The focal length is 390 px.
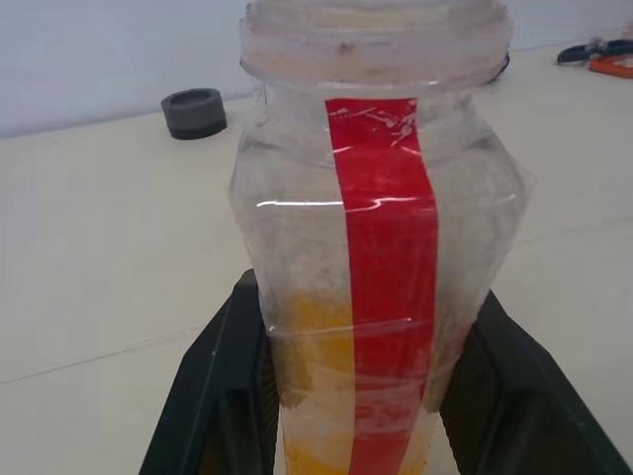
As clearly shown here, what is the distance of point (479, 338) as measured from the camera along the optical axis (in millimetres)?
63

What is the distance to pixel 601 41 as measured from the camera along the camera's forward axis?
509 mm

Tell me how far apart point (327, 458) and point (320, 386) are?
0.018 metres

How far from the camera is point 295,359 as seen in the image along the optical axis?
6.5 cm

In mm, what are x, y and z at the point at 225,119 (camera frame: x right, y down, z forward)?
(-99, -130, 421)

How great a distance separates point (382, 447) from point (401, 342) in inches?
0.94

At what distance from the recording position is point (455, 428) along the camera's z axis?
0.067 metres

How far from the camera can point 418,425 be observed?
0.070 m

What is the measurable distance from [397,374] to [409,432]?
0.016 meters

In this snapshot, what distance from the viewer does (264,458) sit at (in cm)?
6.3

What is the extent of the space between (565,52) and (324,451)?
1.949 feet

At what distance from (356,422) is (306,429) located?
1.0 cm

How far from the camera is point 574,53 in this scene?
0.482 metres

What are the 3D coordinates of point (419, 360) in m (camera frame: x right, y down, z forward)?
(0.016, 0.019, 0.063)

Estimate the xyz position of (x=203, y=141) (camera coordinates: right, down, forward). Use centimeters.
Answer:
(-11.6, -10.1, 39.9)

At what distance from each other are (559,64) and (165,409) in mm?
598

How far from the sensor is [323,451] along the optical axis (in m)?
0.072

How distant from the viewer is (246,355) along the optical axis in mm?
60
